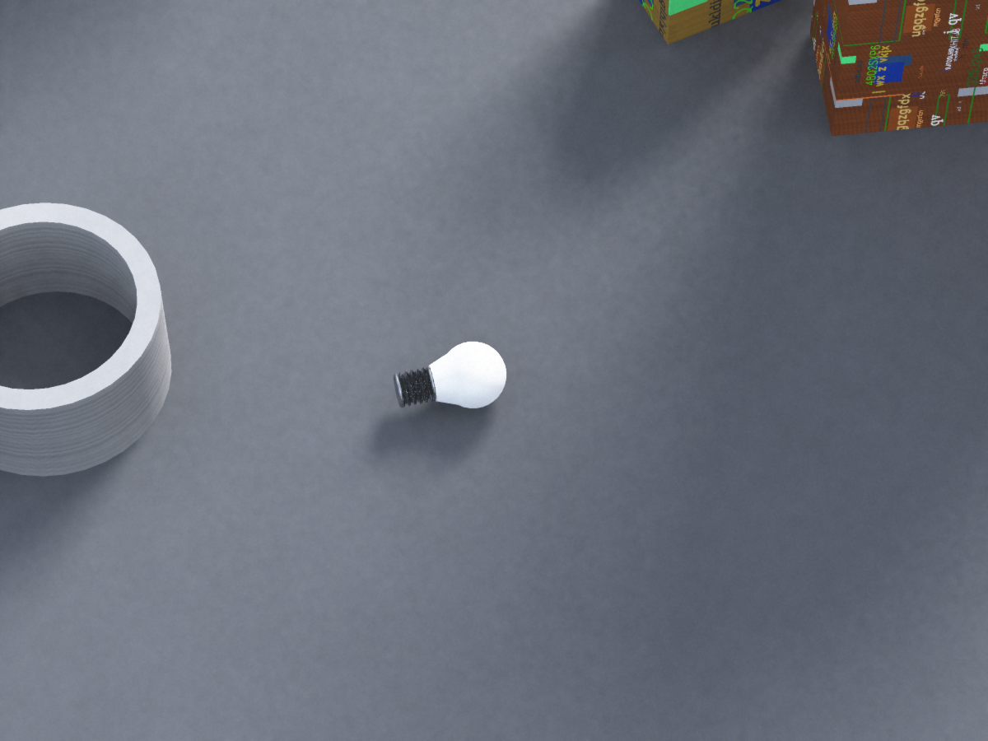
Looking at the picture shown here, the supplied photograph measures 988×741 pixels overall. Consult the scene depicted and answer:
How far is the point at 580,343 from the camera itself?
4.339 ft

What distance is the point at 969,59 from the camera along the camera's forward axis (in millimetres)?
1342

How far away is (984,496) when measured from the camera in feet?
4.215

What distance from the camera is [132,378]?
1.266m

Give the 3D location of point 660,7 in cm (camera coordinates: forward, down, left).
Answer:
(139.1, -14.9, -6.9)

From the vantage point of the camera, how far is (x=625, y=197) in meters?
1.360

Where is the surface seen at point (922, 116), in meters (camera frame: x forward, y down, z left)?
(1.371, -0.103, -0.174)

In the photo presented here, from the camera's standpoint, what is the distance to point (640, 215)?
135.5 centimetres

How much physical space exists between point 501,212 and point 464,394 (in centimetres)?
10.0

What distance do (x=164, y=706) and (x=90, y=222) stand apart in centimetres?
19.1

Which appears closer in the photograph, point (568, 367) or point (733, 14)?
point (568, 367)

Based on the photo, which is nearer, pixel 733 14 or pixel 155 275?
pixel 155 275

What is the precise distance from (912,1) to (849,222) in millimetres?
98

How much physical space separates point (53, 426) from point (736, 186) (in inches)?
11.66

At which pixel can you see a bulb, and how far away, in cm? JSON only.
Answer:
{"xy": [455, 378], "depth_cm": 128.9}

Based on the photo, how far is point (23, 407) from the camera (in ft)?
4.105

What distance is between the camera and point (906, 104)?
136.2 centimetres
